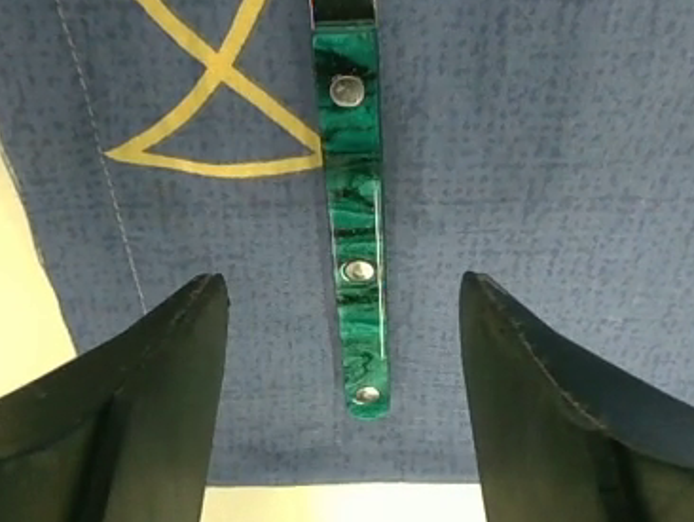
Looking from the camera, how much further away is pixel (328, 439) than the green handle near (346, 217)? Approximately 2.3 in.
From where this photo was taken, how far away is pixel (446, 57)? Approximately 5.4 in.
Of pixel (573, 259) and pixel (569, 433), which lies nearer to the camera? Pixel (569, 433).
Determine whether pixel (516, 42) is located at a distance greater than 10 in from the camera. No.
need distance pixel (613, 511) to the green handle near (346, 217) Approximately 3.9 in.
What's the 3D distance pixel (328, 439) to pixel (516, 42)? Approximately 5.0 in.
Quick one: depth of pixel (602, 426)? Approximately 3.1 in.
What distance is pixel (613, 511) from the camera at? Approximately 2.6 in.
